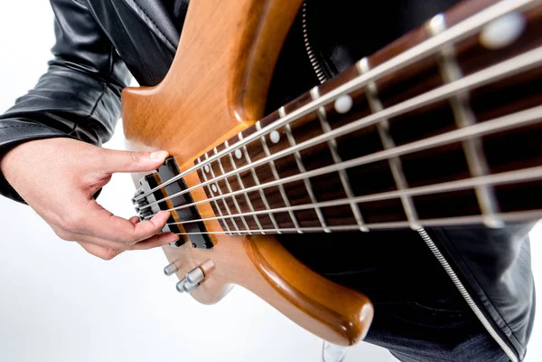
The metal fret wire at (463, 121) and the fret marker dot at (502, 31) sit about 18 mm from each other.
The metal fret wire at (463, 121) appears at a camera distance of 72 mm.
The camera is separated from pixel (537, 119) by 65 mm.
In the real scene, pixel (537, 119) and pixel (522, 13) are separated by 20 mm, point to point.
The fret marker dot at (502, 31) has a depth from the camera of 63 mm.
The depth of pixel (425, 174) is 79 mm.
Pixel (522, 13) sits 62 mm from the camera.
